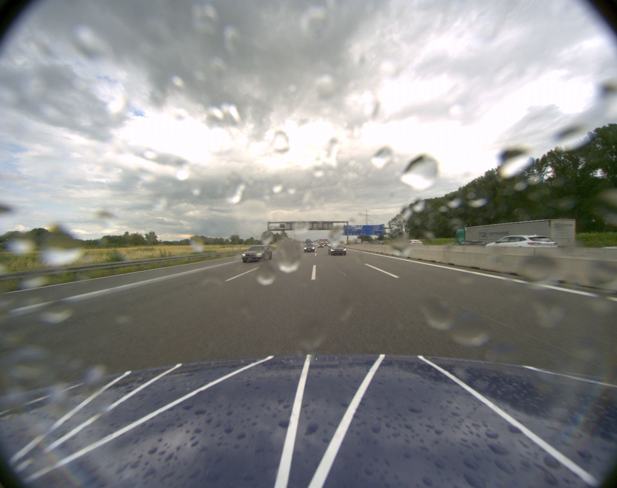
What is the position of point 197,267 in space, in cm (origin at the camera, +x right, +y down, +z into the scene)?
(-871, 163, 1687)

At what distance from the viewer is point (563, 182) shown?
79.2 meters

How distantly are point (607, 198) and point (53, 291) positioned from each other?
377 ft

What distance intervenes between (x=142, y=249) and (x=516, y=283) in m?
58.9

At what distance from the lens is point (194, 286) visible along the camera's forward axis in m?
8.97

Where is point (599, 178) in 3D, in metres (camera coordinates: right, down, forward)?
(87.28, -20.53, 65.30)

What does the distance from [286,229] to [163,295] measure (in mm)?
65925

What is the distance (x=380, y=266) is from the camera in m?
13.8

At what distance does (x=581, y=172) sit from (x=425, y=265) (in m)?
97.1

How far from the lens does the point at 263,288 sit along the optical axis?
8.16 m

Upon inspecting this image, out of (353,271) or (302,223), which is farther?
(302,223)

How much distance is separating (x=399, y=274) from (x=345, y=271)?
9.55 ft

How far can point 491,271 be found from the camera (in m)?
9.98

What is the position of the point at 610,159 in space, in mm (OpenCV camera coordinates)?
(85376, -24592, 61430)

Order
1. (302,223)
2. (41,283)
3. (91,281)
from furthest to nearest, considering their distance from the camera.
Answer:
1. (302,223)
2. (41,283)
3. (91,281)

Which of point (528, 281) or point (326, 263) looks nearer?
point (528, 281)

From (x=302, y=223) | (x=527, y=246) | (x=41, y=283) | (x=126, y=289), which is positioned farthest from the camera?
(x=302, y=223)

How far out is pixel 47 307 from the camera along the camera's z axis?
6.32 meters

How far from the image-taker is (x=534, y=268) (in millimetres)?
8141

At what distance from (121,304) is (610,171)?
110824mm

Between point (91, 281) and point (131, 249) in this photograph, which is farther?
point (131, 249)

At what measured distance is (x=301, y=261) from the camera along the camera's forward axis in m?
18.9

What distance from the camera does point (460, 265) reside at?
12269 mm
